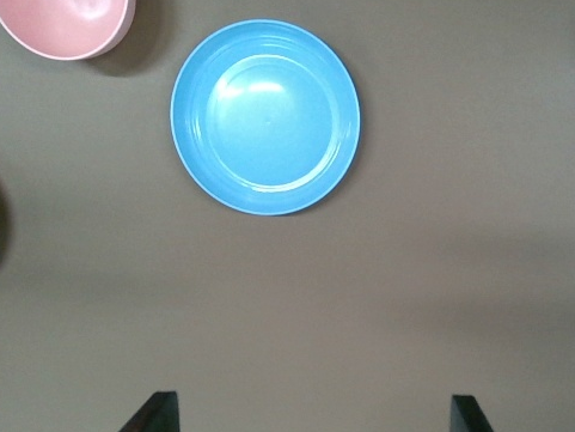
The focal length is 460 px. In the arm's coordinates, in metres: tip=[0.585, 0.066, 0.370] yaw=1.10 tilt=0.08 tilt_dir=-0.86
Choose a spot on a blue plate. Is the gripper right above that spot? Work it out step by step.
Blue plate: at (265, 109)
Going straight down, the gripper lands at: (346, 228)
Offset right in the picture ≈ -0.085 m
Offset up in the picture ≈ 0.132 m
Picture right, in the arm's axes = (cos(yaw), sin(yaw)) = (cos(1.10), sin(1.10)) = (0.454, 0.891)
Picture up, in the arm's axes = (-sin(yaw), cos(yaw)) = (-0.891, 0.454)
Move = offset right * picture right + offset up * picture up = -0.085 * (0.454, 0.891) + 0.132 * (-0.891, 0.454) = (-0.156, -0.016) m
Target = tip + move = (0.585, 0.066) + (-0.156, -0.016) = (0.429, 0.050) m
Distance to move = sqrt((-0.156)^2 + (-0.016)^2) = 0.157 m
Lined up (within 0.02 m)? 0.157 >= 0.02, so no
